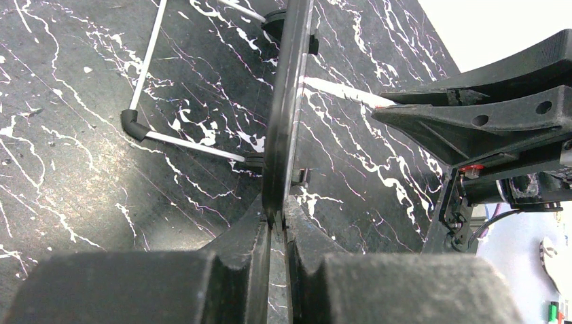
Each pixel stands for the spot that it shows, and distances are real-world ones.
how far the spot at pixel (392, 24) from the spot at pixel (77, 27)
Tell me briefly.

Roughly 452 mm in a straight line.

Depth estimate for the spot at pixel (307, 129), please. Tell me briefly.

That's 332 mm.

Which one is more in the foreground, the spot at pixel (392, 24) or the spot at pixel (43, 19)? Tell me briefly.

Should be the spot at pixel (43, 19).

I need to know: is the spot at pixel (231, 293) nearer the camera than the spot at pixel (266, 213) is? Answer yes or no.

Yes

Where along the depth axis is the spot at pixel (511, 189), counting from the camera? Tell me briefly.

Maybe 437 mm.

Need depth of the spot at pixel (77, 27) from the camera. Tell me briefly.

The camera is 217 mm from the spot at pixel (77, 27).

